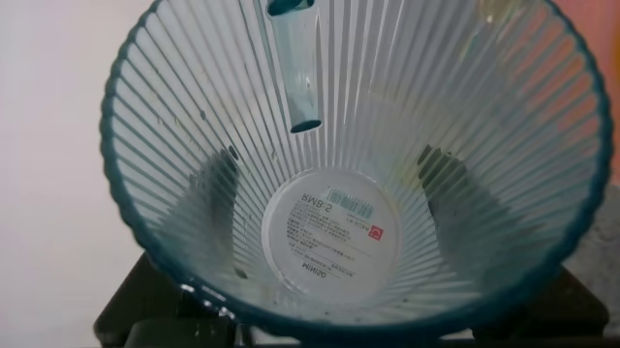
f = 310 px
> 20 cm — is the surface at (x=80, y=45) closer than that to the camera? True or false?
false
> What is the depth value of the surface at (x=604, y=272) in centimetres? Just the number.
18.6
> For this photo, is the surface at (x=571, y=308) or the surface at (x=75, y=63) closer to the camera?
surface at (x=571, y=308)
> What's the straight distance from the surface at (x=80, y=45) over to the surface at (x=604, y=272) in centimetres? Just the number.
43.4
